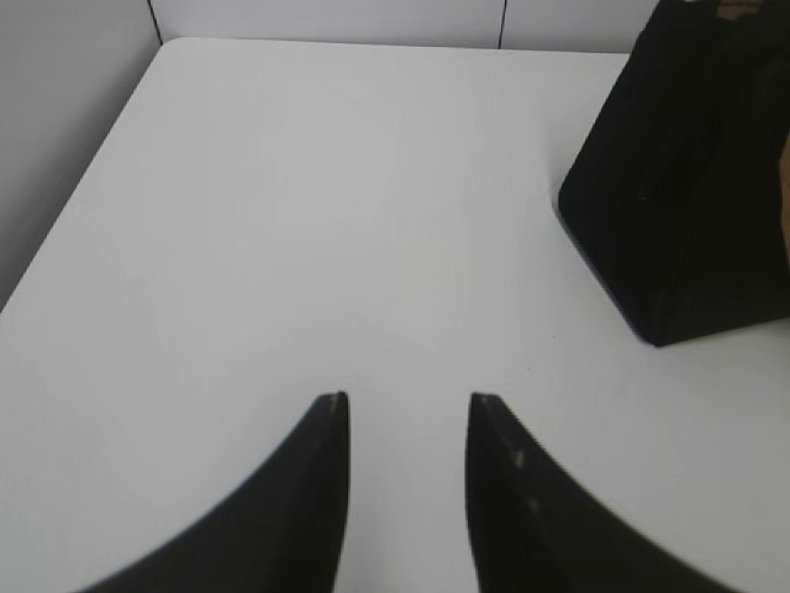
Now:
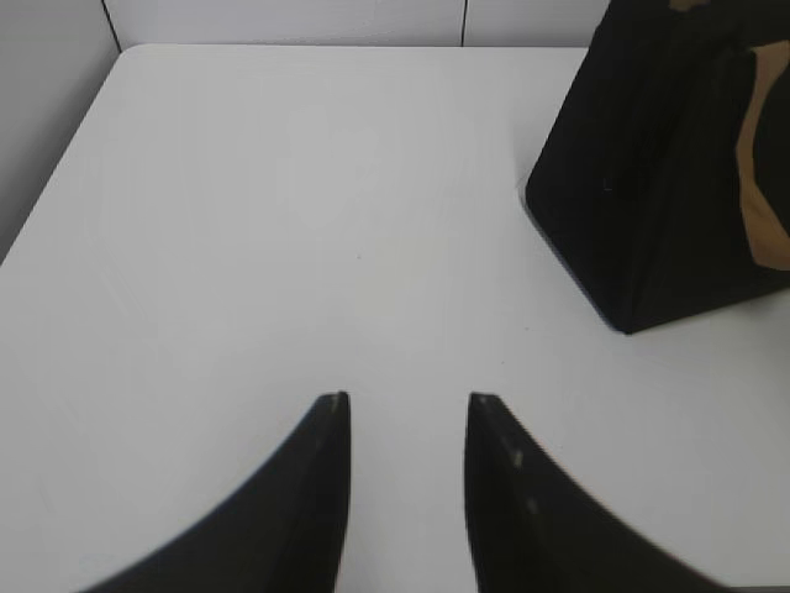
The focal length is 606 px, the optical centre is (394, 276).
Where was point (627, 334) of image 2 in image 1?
[657, 346]
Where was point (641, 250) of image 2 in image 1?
[675, 262]
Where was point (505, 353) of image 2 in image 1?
[530, 361]
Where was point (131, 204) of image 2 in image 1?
[165, 196]
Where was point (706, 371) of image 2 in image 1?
[738, 389]
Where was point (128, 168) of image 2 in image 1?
[164, 160]
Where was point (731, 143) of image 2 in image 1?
[774, 157]
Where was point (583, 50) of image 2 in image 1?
[624, 56]
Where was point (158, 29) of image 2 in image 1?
[199, 23]
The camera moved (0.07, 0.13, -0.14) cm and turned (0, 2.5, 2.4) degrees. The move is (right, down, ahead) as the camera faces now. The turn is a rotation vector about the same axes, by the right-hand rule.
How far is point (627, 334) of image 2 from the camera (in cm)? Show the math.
Same point in image 1: (657, 346)
Lens distortion: small
Corrected for the turn = (657, 346) rotated by (0, -2.5, -2.4) degrees = (629, 334)
Parallax in x = 629 - 627 = 2 px, too small to triangulate
Estimated depth: about 43.6 cm
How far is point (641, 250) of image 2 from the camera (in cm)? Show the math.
Same point in image 1: (675, 262)
Lens distortion: small
Corrected for the turn = (675, 262) rotated by (0, -2.5, -2.4) degrees = (643, 251)
Parallax in x = 643 - 641 = 2 px, too small to triangulate
Estimated depth: about 38.9 cm
